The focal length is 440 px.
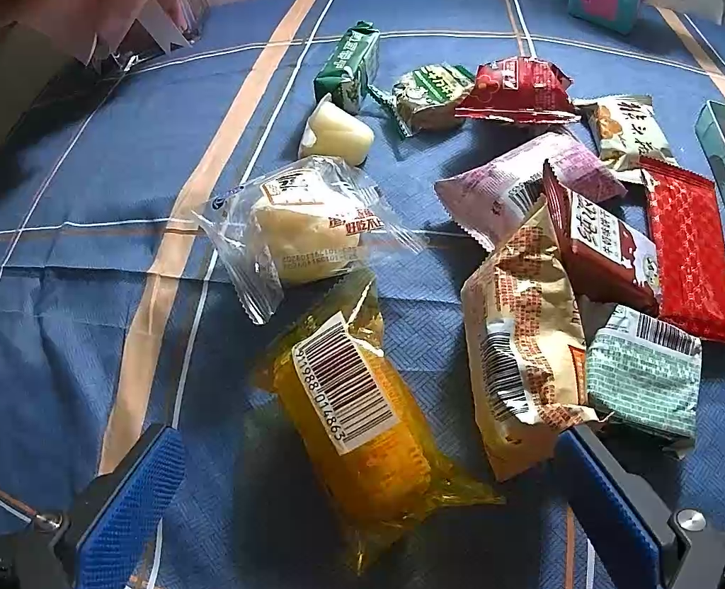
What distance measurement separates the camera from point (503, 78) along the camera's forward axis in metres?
0.235

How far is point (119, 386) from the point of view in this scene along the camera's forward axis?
0.216 metres

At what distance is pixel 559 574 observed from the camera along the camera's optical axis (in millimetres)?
142

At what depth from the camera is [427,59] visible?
0.316m

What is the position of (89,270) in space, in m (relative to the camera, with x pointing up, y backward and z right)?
(0.018, -0.262, -0.191)

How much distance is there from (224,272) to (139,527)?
0.572 ft

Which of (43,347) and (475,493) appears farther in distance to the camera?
(43,347)

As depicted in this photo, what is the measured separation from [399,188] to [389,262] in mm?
54

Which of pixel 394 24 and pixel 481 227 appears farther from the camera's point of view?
pixel 394 24

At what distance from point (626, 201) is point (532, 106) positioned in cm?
8.2

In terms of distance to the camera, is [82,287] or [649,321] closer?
[649,321]

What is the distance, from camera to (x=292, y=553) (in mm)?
165

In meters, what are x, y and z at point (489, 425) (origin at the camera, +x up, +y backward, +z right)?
(-0.047, -0.148, 0.046)

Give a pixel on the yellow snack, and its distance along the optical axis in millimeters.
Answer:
(361, 425), 147 millimeters

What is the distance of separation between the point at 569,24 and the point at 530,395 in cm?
38.7

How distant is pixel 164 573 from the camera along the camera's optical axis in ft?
0.537

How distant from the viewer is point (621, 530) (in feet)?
0.226

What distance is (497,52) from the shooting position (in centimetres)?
31.2
